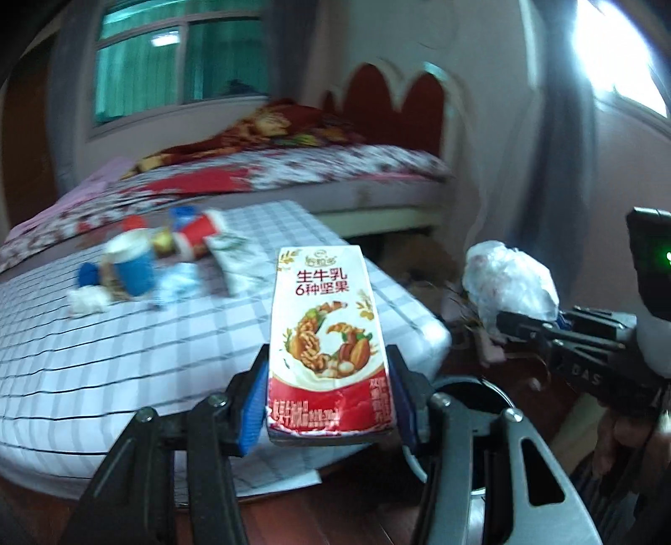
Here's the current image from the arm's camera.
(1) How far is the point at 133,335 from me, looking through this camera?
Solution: approx. 23.0 cm
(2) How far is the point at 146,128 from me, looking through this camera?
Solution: approx. 132.9 cm
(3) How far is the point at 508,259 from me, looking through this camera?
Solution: approx. 16.0 cm
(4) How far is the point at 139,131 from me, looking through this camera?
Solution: approx. 131.5 cm
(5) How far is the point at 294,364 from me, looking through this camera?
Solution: approx. 10.4 cm
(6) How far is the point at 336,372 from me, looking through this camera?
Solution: approx. 10.1 cm
